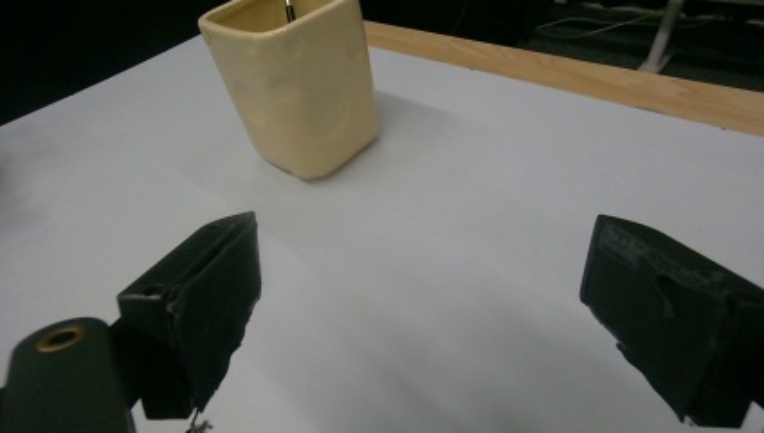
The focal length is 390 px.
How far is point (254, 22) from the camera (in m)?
0.275
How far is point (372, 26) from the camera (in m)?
0.538
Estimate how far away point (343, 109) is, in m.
0.266
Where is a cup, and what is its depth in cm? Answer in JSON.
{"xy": [292, 65], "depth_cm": 22.4}
